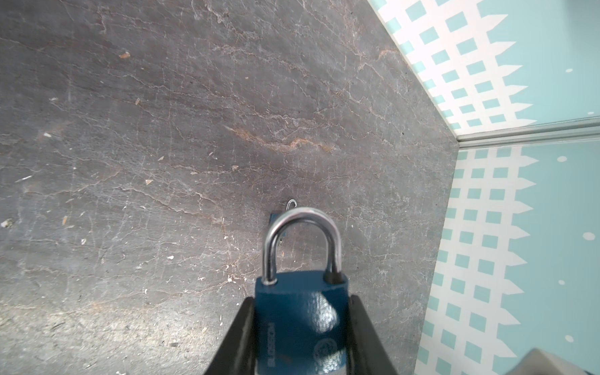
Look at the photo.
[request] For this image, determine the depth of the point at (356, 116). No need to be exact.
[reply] 0.40 m.
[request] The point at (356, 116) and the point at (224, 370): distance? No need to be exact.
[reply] 0.39 m.
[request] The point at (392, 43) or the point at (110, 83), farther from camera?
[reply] The point at (392, 43).
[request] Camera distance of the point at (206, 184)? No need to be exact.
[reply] 0.25 m.
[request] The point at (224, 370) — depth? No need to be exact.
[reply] 0.06 m.
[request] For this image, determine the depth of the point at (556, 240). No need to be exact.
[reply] 0.49 m.
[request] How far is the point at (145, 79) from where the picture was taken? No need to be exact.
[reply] 0.22 m.
